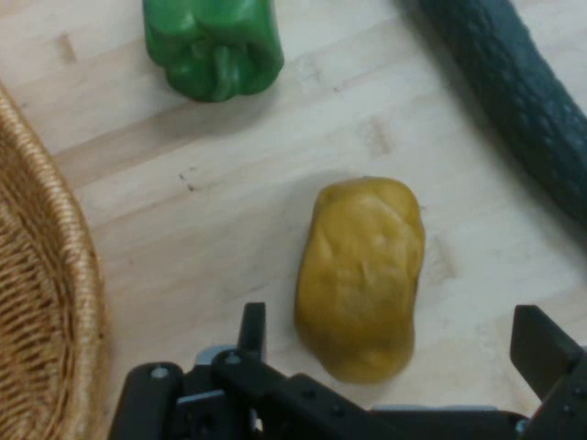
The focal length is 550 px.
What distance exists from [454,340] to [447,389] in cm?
2.3

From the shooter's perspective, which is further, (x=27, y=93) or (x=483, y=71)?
(x=27, y=93)

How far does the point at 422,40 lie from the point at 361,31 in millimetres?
33

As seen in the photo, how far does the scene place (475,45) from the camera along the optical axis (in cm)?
26.4

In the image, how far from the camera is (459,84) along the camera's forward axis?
0.29 meters

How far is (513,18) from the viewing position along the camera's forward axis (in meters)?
0.26

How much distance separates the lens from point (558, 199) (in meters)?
0.26

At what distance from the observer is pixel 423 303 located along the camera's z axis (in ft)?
0.88

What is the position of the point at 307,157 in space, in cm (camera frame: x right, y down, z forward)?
(0.7, -3.3, 29.1)

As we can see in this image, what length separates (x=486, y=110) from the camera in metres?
0.27

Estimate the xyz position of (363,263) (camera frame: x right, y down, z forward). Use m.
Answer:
(0.029, 0.018, 0.228)

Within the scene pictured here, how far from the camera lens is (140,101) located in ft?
1.00

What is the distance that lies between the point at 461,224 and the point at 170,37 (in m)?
0.17

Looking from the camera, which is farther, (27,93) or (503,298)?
(27,93)

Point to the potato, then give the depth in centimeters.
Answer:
[360,274], 22.7 centimeters

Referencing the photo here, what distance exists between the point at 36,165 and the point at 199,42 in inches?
3.66

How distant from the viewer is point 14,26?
12.73 inches
